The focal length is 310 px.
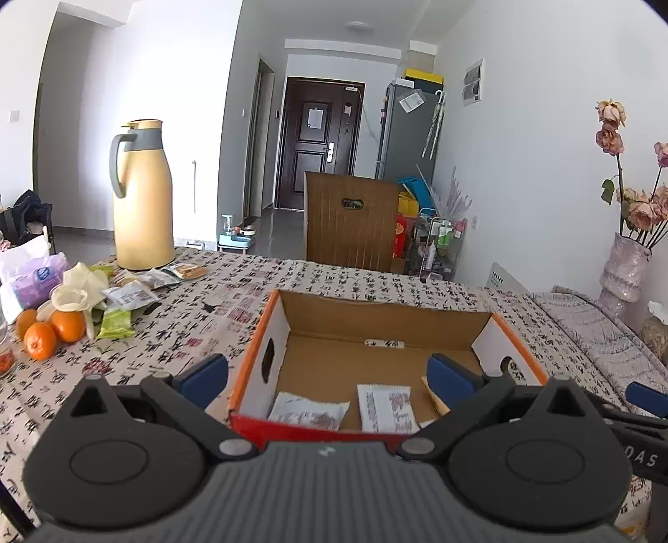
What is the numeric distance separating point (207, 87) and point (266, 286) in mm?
2547

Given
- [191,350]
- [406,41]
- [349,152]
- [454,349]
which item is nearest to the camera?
[191,350]

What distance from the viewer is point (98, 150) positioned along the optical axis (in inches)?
95.34

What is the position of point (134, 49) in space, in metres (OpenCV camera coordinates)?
(-1.938, -2.298, 2.005)

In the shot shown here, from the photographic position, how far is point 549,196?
1052mm

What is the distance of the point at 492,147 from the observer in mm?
1605

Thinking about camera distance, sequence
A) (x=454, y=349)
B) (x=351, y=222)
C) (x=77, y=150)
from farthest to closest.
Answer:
(x=77, y=150), (x=351, y=222), (x=454, y=349)

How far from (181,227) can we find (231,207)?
556mm

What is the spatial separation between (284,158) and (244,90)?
1.850 metres

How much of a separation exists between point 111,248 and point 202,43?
212.6cm

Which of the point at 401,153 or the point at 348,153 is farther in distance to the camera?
the point at 348,153

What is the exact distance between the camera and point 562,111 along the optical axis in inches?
35.08

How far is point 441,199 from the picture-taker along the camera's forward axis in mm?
2574

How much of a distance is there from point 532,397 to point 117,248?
2.321 feet

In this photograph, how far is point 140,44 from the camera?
199.2 centimetres

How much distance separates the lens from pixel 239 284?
1.865ft

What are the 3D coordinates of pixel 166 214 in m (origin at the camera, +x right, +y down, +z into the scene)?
(-0.338, -0.136, 0.580)

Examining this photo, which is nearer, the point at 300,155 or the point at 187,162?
the point at 187,162

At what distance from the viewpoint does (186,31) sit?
1.978m

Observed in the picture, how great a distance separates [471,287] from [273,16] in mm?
3897

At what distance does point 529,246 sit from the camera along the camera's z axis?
120.6 cm

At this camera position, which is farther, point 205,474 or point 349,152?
point 349,152

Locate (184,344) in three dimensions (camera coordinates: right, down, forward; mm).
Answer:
(-194, 88, 385)
